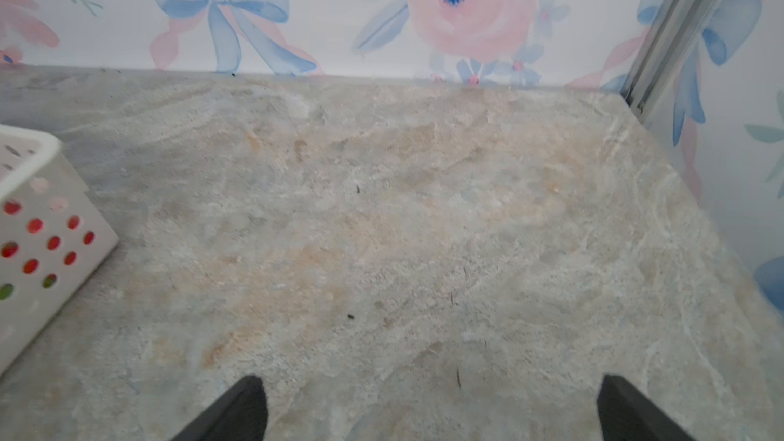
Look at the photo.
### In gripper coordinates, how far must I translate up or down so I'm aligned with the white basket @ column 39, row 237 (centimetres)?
2.0cm down.

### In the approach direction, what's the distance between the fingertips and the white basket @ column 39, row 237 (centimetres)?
10.2cm.

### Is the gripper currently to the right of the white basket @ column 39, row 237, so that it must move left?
Yes.

